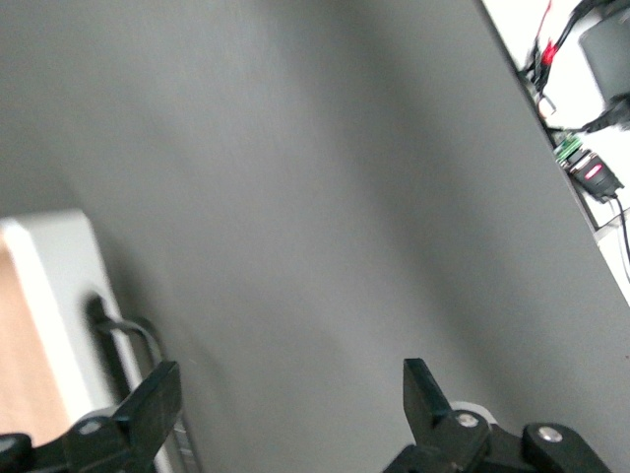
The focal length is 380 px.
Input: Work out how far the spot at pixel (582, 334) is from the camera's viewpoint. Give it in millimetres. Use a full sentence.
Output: Relative to the camera, the spot at pixel (582, 334) sits at a depth of 466 mm.
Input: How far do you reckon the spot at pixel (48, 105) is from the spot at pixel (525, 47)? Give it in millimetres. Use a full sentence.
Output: Taking depth into account, the spot at pixel (48, 105) and the spot at pixel (525, 47) are 494 mm apart.
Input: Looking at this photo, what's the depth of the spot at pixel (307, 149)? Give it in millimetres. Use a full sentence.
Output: The range from the camera to the spot at pixel (307, 149) is 393 mm.
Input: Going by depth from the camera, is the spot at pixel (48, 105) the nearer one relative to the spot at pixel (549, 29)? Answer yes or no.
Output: Yes.
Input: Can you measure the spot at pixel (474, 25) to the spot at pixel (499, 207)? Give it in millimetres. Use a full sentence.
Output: The distance of the spot at pixel (474, 25) from the spot at pixel (499, 207) is about 196 mm.
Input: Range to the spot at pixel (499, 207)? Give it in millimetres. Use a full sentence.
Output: The distance between the lens and the spot at pixel (499, 207) is 429 mm.
